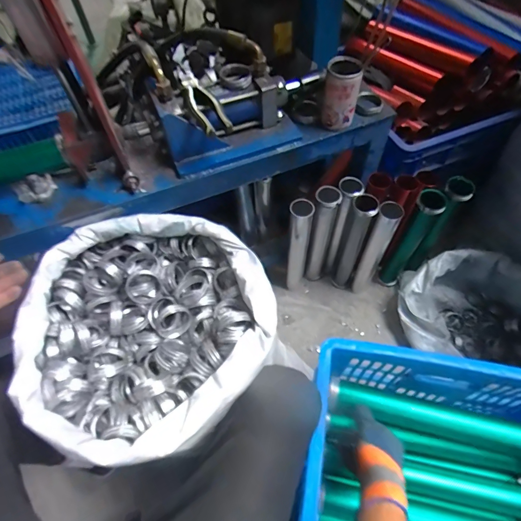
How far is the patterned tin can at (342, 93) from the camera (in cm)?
64.4
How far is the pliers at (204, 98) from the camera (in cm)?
57.7
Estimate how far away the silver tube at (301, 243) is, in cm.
94.5
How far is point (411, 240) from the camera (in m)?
0.89
